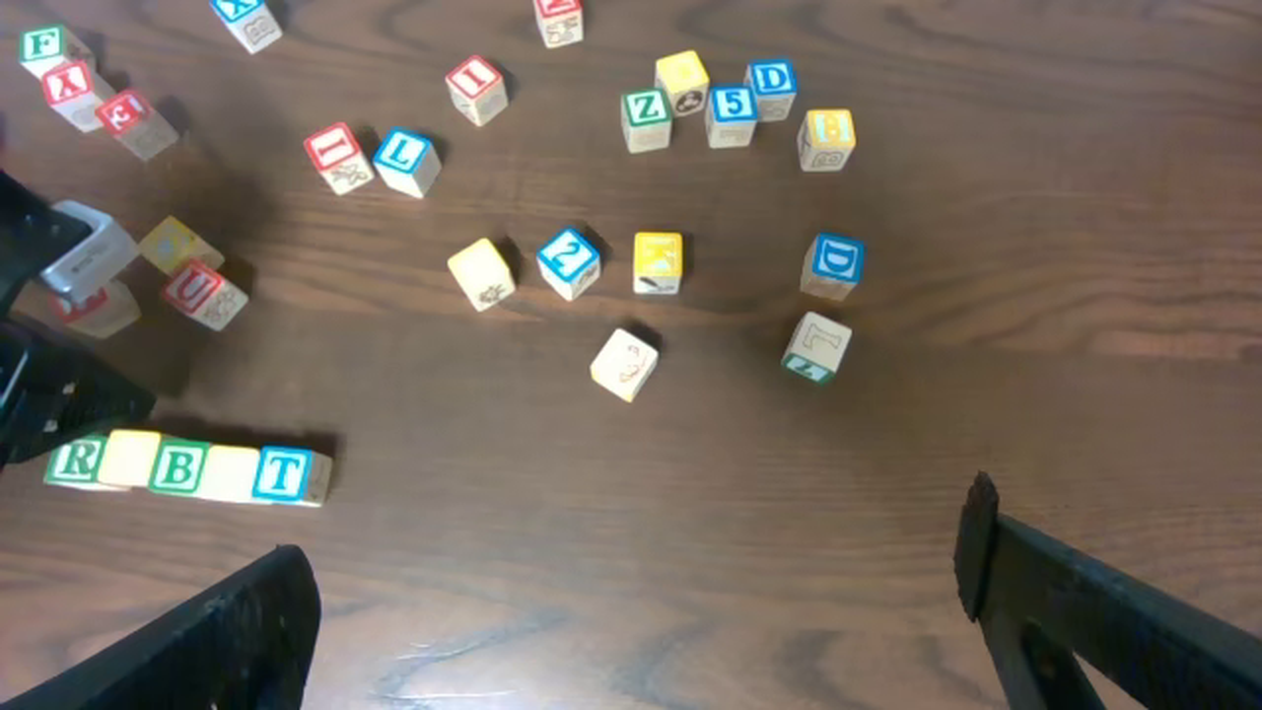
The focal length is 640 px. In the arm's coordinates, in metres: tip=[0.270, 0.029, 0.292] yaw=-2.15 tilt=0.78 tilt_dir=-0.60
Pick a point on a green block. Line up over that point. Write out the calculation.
Green block: pixel (182, 454)
Where the gripper would land: (619, 586)
Offset right in the image ≈ -0.253 m
Offset up in the image ≈ 0.070 m
Image right, in the arm's axes = (cos(yaw), sin(yaw)) = (cos(-2.15), sin(-2.15)) = (-0.547, -0.837)
Image up, in the arm's axes = (-sin(yaw), cos(yaw)) = (0.837, -0.547)
Move = offset right · image right + offset up · image up = -0.253 · (-0.547, -0.837) + 0.070 · (0.837, -0.547) = (0.197, 0.173) m
New position = tip + move = (0.270, 0.029) + (0.197, 0.173) = (0.467, 0.202) m
Distance to move = √(0.197² + 0.173²) = 0.262 m
Lined up already (within 0.02 m)? 0.262 ≥ 0.02, so no
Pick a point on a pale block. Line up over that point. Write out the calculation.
Pale block: pixel (480, 269)
Where the gripper would land: (619, 586)
Offset right in the image ≈ -0.089 m
Offset up in the image ≈ 0.189 m
Image right, in the arm's axes = (cos(yaw), sin(yaw)) = (cos(-2.15), sin(-2.15)) = (-0.547, -0.837)
Image up, in the arm's axes = (-sin(yaw), cos(yaw)) = (0.837, -0.547)
Move = offset right · image right + offset up · image up = -0.089 · (-0.547, -0.837) + 0.189 · (0.837, -0.547) = (0.207, -0.029) m
New position = tip + move = (0.270, 0.029) + (0.207, -0.029) = (0.477, 0.000) m
Distance to move = √(0.207² + (-0.029)²) = 0.209 m
Lined up already (within 0.02 m)? 0.209 ≥ 0.02, so no
